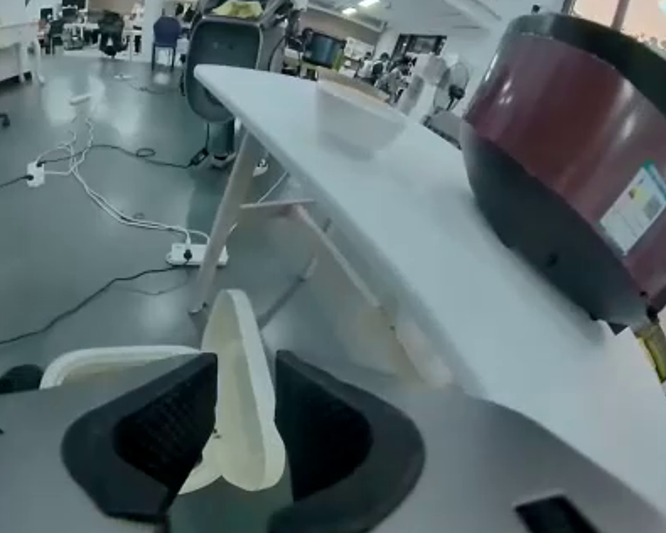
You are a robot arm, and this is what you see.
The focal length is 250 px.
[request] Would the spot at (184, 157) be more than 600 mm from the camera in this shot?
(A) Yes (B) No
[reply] (A) Yes
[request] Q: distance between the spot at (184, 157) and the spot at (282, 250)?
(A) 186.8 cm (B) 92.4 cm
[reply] (B) 92.4 cm
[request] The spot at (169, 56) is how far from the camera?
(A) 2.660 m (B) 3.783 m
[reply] (A) 2.660 m
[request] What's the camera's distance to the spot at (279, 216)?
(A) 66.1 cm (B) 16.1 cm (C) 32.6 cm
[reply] (A) 66.1 cm
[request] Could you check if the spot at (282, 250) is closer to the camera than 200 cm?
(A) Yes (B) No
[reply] (A) Yes
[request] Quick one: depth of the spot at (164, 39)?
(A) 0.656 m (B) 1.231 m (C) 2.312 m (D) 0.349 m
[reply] (C) 2.312 m
